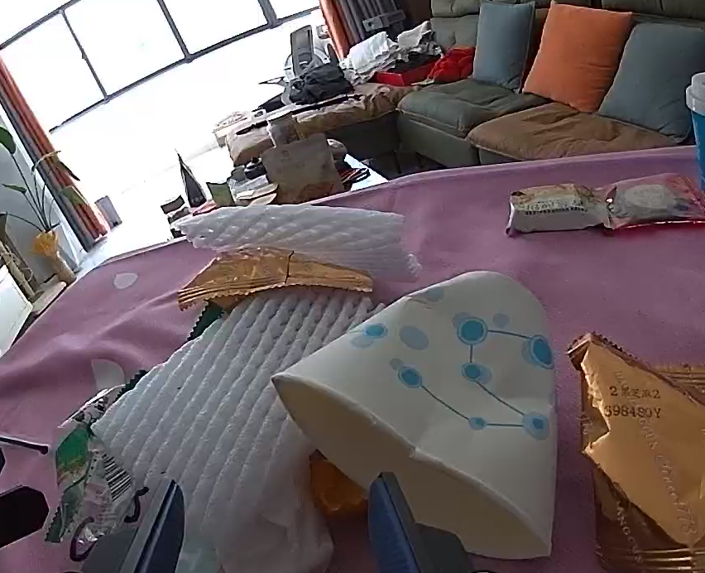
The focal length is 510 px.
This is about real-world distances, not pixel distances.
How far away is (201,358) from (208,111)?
4.950 m

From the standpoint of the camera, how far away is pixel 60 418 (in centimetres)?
25.7

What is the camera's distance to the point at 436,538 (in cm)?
8.8

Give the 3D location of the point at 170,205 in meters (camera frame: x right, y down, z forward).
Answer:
(-0.511, -0.243, 1.384)

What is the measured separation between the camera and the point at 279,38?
453.2 cm

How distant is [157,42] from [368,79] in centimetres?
274.1

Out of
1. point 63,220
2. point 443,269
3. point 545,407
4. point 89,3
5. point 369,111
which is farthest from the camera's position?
point 89,3

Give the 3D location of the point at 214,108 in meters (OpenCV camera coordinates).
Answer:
(-1.276, -1.772, 4.637)

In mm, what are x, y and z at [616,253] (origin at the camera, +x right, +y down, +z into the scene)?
(138, -21, 240)

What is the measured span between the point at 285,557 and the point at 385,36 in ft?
10.170

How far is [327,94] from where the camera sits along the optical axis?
2726mm

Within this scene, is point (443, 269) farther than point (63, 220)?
No

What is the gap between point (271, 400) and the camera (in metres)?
0.163

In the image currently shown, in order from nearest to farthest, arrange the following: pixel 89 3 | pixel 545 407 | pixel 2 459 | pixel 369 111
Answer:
pixel 545 407, pixel 2 459, pixel 369 111, pixel 89 3

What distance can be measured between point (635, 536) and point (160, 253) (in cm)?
42.5

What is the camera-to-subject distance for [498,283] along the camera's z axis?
0.561 ft

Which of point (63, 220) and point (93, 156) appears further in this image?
point (93, 156)

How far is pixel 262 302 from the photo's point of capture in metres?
0.211

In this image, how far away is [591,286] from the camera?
0.738 feet

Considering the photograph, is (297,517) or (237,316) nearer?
(297,517)

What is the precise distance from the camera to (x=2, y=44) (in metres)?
3.505

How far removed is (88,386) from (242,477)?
0.614ft

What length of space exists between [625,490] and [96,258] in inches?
140.51
